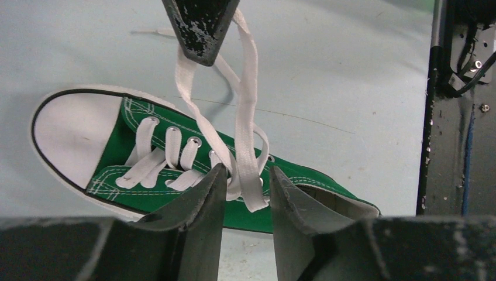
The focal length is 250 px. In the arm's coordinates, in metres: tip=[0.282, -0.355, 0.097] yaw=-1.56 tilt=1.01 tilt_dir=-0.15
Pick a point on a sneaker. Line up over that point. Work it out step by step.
Sneaker: at (126, 149)
Where the gripper would land: (245, 170)
Offset right in the picture ≈ -0.076 m
Offset up in the picture ≈ 0.015 m
Picture right, in the arm's axes = (cos(yaw), sin(yaw)) = (cos(-1.56), sin(-1.56)) = (0.011, -1.000)
Picture up, in the arm's axes = (-sin(yaw), cos(yaw)) = (1.000, 0.011)
Move = offset right × picture right + offset up × picture up = -0.076 × (0.011, -1.000) + 0.015 × (1.000, 0.011) = (0.014, 0.076) m
Target = tip + move = (0.282, -0.355) + (0.014, 0.076) = (0.296, -0.279) m
Distance to move = √(0.014² + 0.076²) = 0.077 m
Lined up to begin with (within 0.02 m)? 0.077 ≥ 0.02, so no
